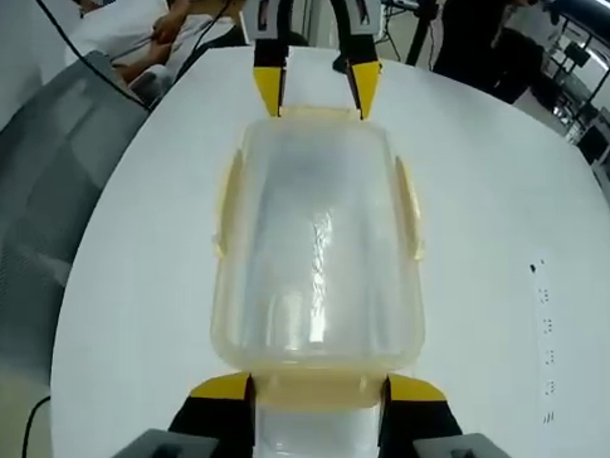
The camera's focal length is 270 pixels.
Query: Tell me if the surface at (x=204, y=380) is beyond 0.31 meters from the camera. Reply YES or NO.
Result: NO.
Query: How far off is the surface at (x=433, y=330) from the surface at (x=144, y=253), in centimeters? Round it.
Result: 30
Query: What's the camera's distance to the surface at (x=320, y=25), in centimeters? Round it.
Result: 150
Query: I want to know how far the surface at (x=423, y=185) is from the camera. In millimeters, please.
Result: 309
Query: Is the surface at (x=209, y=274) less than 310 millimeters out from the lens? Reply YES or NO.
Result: YES.
